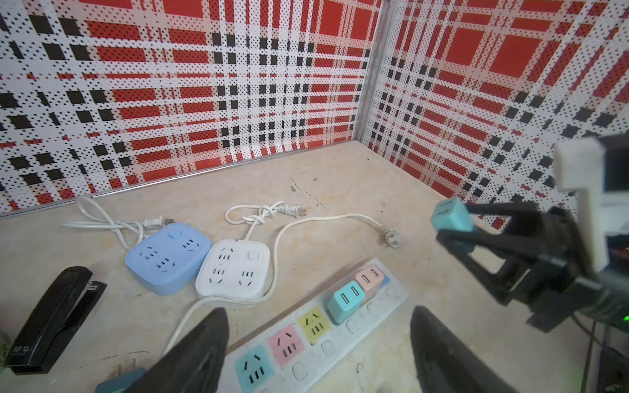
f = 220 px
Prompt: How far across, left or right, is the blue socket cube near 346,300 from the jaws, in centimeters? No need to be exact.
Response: 4 centimeters right

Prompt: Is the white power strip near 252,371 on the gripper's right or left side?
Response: left

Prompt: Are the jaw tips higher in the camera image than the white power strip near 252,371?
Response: yes

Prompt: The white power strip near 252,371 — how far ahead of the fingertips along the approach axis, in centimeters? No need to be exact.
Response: 8 centimeters

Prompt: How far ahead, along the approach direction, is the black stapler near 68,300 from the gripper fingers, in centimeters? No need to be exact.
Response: 13 centimeters

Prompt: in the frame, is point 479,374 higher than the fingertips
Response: no

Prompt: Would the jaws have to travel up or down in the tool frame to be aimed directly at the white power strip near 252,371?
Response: down

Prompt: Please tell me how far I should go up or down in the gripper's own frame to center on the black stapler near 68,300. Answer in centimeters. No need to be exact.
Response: 14 centimeters down

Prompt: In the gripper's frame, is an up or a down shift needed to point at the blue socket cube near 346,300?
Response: down

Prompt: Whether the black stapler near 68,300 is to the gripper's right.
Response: no

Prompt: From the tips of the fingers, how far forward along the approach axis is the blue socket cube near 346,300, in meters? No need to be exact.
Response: 0.13 meters

